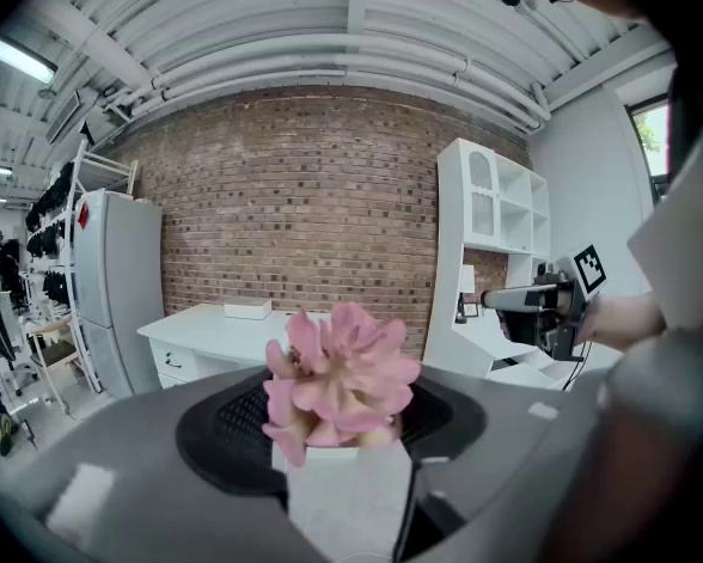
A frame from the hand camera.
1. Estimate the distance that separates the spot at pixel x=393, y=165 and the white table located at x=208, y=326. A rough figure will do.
1.59 m
